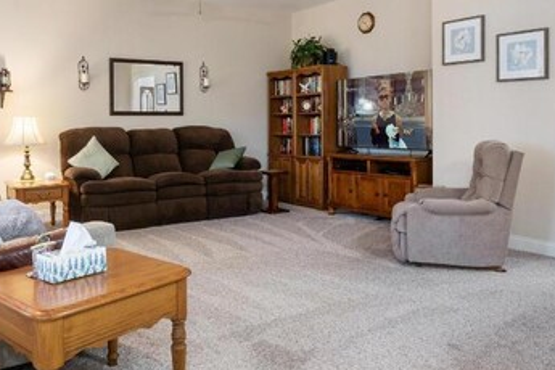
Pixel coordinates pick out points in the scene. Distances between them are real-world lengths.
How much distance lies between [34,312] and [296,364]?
131cm

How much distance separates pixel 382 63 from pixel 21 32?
4131 mm

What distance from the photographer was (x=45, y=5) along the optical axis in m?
5.55

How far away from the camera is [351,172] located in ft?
20.8

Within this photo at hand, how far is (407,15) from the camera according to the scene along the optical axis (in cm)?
620

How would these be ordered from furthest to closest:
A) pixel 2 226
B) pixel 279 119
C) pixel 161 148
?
pixel 279 119 > pixel 161 148 > pixel 2 226

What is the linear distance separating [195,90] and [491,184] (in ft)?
12.6

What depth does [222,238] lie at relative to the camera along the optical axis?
203 inches

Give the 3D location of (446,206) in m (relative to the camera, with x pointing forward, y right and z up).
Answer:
(4.18, 1.20, -0.14)

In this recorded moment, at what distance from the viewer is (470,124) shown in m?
5.14

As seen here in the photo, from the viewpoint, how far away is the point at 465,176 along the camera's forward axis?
5.26 m

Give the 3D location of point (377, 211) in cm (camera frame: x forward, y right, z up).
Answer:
(608, 104, -26)

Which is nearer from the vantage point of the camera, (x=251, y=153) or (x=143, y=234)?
(x=143, y=234)

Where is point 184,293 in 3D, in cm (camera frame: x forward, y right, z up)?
(215, -37, -42)

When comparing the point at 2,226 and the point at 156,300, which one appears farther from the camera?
the point at 2,226

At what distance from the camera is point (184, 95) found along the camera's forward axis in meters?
6.76

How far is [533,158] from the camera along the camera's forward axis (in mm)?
4741

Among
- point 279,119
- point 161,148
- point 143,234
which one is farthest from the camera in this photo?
point 279,119

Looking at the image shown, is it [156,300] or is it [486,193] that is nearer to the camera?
[156,300]

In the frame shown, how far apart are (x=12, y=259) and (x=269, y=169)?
5207 mm

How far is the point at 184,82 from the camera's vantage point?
675 centimetres

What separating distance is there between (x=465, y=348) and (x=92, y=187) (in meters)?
3.66

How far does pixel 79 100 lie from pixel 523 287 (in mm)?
4597
